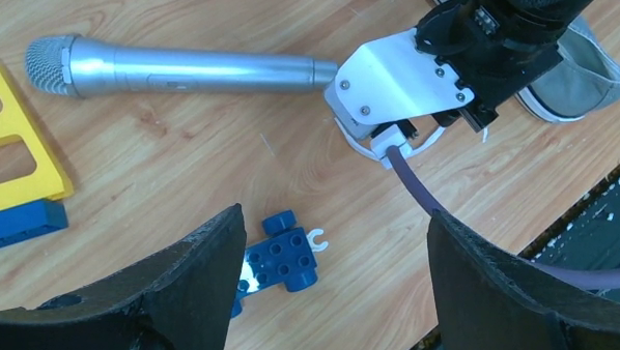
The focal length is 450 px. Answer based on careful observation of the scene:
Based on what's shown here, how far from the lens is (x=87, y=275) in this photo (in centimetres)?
36.7

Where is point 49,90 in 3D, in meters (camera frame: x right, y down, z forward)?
(-0.195, -0.064, 0.346)

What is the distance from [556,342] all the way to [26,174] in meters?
0.400

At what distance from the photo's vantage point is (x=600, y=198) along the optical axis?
40.1 centimetres

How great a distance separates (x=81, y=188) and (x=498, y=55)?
0.326 metres

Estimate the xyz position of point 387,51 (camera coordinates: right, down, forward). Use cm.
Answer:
(4.5, -7.3, 25.8)

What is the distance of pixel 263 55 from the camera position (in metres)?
0.364

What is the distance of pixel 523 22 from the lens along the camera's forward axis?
0.719 ft

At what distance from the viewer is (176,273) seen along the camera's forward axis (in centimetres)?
9.1

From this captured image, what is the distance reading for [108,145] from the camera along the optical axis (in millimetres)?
375

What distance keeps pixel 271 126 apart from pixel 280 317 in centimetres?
15.9

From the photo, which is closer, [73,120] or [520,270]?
[520,270]

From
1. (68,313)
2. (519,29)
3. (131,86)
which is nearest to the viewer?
(68,313)

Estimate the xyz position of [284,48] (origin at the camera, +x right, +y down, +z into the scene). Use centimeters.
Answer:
(-2.2, -11.1, 39.1)

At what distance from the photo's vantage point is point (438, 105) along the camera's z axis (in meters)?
0.254

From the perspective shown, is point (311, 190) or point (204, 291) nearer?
point (204, 291)

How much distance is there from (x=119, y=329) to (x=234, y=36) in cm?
35.6

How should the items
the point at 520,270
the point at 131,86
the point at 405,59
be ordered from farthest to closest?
1. the point at 131,86
2. the point at 405,59
3. the point at 520,270

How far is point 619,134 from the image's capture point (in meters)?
0.406

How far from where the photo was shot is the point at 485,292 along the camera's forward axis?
0.293 ft

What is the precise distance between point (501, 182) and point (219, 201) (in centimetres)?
24.9

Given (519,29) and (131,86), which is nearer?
(519,29)

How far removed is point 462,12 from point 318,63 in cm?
13.7
